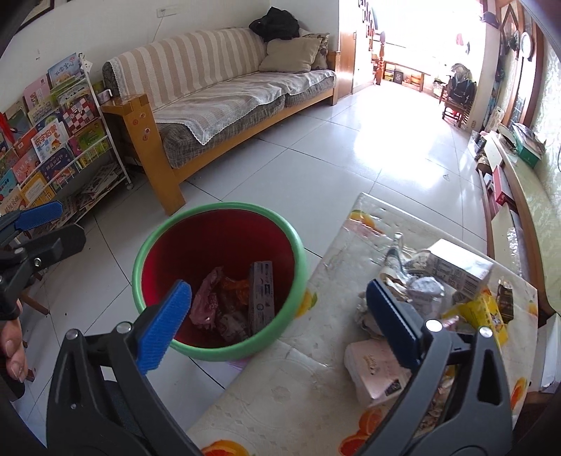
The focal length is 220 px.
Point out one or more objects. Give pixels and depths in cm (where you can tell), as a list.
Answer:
- grey box [261, 293]: 37.2 cm
- white carton [459, 268]: 20.7 cm
- pink packet [375, 368]: 16.5 cm
- red bin [219, 281]: 43.5 cm
- yellow box [486, 312]
- pink wrapper [207, 302]: 40.9 cm

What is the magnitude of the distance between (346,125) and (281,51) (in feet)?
2.928

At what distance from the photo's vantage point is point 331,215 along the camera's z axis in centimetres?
95.7

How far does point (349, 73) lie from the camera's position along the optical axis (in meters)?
2.003

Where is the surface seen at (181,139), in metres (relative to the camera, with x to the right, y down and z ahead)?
(-0.410, -0.340, 0.800)

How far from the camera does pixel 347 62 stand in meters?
1.837

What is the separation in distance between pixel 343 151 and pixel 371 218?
110.2 centimetres

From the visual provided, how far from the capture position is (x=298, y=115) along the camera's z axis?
1737 millimetres

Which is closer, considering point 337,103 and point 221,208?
point 221,208

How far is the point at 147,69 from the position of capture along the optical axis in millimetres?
884

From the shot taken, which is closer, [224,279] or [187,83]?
[224,279]

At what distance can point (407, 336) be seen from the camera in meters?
0.063

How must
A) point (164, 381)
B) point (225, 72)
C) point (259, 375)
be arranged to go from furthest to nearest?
point (225, 72) > point (164, 381) > point (259, 375)

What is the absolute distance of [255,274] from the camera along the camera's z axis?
15.21 inches

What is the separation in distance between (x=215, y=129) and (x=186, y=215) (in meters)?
0.734

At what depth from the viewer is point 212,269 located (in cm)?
43.1

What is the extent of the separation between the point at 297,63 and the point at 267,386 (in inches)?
77.20

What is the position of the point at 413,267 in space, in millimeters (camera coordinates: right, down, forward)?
(183, 65, 247)
